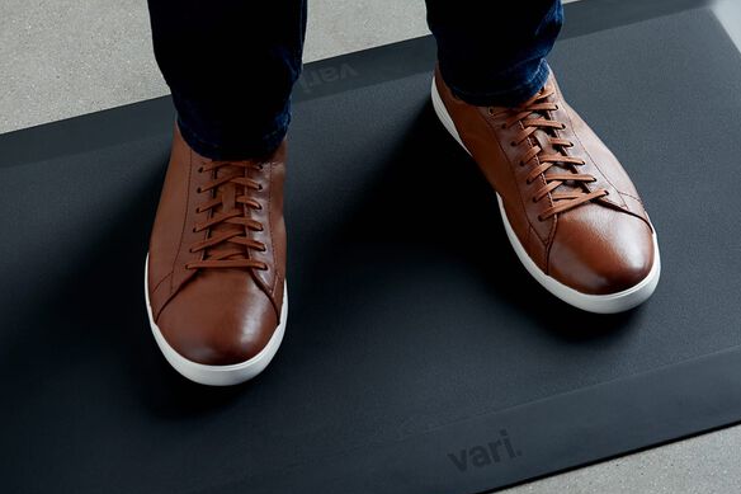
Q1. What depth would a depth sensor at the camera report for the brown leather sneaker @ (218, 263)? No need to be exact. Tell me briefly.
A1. 1.4 metres.

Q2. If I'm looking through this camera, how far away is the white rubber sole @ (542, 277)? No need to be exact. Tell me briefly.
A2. It's 1.5 metres away.

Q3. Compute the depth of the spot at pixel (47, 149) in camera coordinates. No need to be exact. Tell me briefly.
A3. Roughly 1.6 metres from the viewpoint.

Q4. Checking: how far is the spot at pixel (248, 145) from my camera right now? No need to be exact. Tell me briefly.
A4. Somewhere near 1.4 metres.

